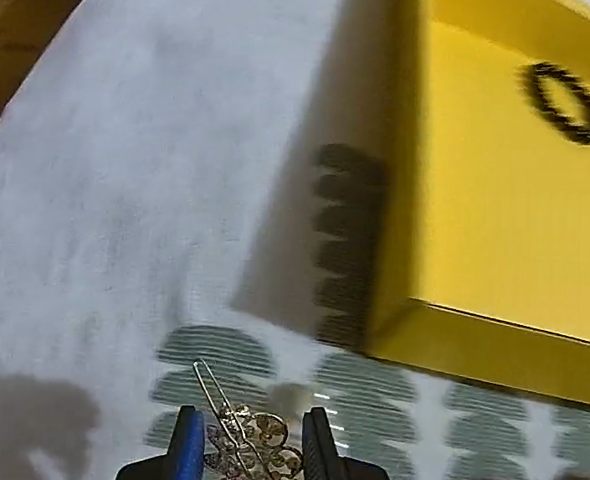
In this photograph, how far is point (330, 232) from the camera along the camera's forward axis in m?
0.228

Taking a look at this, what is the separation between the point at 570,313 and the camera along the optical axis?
0.233 metres

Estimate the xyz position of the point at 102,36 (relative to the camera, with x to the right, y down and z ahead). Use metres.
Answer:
(-0.111, -0.123, 0.276)

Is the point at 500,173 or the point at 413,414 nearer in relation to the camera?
the point at 413,414

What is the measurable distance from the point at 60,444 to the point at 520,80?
0.342 meters

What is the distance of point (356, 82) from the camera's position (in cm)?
27.0

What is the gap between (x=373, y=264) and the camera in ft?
0.741

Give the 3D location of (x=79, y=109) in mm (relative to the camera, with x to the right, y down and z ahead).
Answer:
(-110, -70, 248)

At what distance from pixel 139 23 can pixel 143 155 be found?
0.340 ft

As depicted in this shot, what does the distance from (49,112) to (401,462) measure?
242 millimetres

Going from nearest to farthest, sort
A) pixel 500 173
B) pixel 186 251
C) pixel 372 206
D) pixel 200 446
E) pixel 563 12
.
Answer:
pixel 200 446 → pixel 186 251 → pixel 372 206 → pixel 500 173 → pixel 563 12

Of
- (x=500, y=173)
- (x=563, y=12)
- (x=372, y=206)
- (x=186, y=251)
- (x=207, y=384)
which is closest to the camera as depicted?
(x=207, y=384)

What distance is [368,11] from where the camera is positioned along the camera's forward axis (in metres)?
0.301

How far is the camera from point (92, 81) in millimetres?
257

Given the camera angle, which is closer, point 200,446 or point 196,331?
point 200,446

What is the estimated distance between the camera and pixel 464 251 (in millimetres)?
238

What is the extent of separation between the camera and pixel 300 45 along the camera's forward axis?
0.911ft

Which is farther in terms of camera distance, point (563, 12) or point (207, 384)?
point (563, 12)

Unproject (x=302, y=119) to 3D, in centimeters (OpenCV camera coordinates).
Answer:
(0.4, -6.0, 25.2)

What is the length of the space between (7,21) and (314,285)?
93.7cm

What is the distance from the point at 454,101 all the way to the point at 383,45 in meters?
0.052

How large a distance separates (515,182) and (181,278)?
0.186 meters

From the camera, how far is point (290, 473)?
11.6 cm
